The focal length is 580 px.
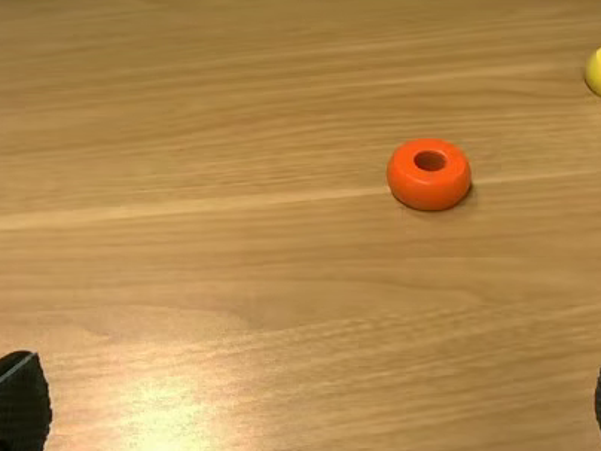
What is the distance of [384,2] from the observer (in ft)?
1.56

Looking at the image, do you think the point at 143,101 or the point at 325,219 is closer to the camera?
the point at 325,219

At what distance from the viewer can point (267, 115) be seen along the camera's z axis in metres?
0.37

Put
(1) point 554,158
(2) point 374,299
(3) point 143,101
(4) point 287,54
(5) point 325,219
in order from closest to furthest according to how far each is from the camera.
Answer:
(2) point 374,299 < (5) point 325,219 < (1) point 554,158 < (3) point 143,101 < (4) point 287,54

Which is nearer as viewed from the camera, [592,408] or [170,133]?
[592,408]

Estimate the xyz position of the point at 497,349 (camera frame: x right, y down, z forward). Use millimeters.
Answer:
(82, 51, 243)

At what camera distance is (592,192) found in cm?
30.4

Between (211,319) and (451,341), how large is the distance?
4.09 inches

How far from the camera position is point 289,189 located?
31.9 cm

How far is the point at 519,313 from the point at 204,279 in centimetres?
14.3

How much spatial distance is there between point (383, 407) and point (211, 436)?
2.59 inches

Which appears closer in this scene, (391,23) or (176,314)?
(176,314)

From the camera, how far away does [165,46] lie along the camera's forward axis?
1.444ft

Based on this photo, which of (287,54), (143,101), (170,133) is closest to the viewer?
(170,133)

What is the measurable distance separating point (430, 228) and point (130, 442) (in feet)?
0.55

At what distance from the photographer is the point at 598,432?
0.708ft

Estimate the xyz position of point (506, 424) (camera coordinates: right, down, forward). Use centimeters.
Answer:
(7.7, 7.4, 22.0)

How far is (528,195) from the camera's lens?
0.30 meters

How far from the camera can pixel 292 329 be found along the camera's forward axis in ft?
0.84

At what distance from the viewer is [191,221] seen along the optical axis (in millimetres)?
307

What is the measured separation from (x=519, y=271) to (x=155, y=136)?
0.23m

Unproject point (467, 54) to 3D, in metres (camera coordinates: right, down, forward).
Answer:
(0.121, -0.124, 0.410)

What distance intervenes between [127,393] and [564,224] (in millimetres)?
219
